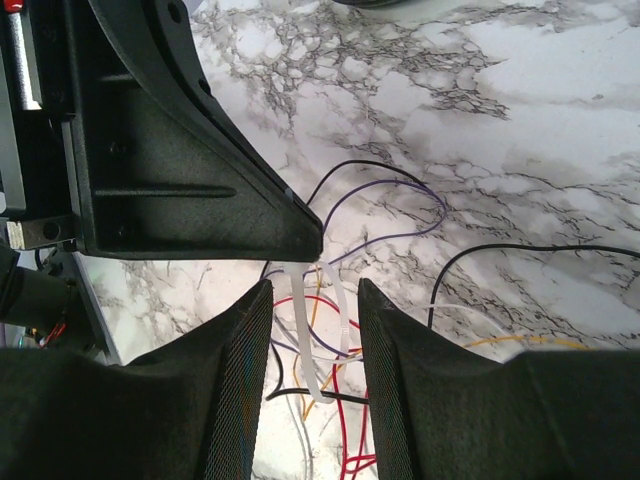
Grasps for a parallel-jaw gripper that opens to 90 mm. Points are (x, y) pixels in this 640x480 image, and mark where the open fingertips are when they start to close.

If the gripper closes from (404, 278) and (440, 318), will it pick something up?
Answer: No

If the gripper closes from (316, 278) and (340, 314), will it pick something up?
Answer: Yes

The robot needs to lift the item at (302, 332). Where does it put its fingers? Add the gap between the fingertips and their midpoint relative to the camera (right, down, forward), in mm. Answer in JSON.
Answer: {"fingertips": [[287, 302], [323, 347]], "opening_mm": 28, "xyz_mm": [-7, 35, 167]}

